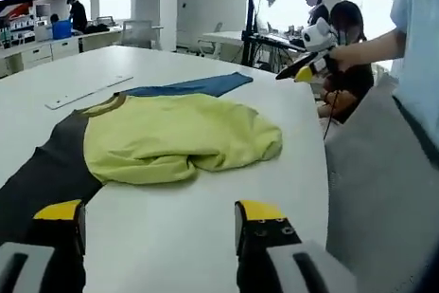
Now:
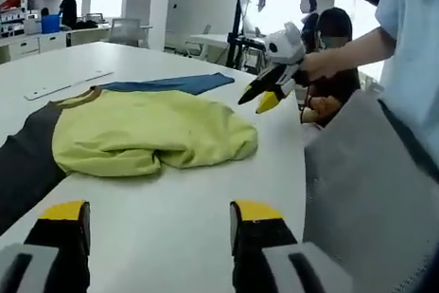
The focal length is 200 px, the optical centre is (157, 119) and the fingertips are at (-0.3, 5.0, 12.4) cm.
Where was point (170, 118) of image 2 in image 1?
[199, 121]
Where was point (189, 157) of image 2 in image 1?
[221, 161]
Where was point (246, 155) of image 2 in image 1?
[272, 155]
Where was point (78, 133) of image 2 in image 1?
[108, 141]
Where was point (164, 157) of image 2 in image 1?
[197, 161]
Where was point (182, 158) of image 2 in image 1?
[214, 162]
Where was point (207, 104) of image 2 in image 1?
[231, 106]
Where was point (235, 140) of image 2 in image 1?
[261, 141]
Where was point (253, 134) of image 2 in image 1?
[278, 134]
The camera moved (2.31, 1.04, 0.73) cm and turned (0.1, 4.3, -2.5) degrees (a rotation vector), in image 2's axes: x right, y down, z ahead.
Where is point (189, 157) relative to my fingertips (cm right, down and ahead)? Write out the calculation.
Same point in image 1: (221, 161)
Lens distortion: too large to triangulate
Estimated depth ~ 26.7 cm
Right of the camera ~ 4.4 cm
Down from the camera ~ 5.2 cm
From the fingertips = (right, down, depth) - fingertips = (4.4, 5.2, 26.7) - (-0.3, 5.0, 12.4) = (4.7, 0.2, 14.3) cm
If I closed now, would that point be between the fingertips? no
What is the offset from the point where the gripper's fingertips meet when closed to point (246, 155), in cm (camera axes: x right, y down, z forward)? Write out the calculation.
Same point in image 1: (272, 155)
Lens distortion: too large to triangulate
Estimated depth ~ 29.0 cm
Right of the camera ~ 14.0 cm
Down from the camera ~ 5.6 cm
From the fingertips = (right, down, depth) - fingertips = (14.0, 5.6, 29.0) - (-0.3, 5.0, 12.4) = (14.3, 0.6, 16.6) cm
If I closed now, would that point be between the fingertips? no
